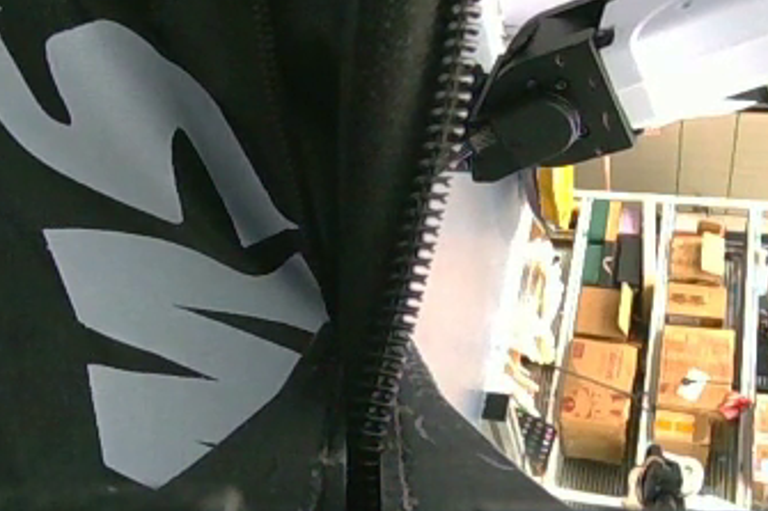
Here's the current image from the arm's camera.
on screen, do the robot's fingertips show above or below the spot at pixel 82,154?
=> below
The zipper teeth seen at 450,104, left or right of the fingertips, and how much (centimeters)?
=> right by 1.0
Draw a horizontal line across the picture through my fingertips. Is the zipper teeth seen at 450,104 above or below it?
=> above
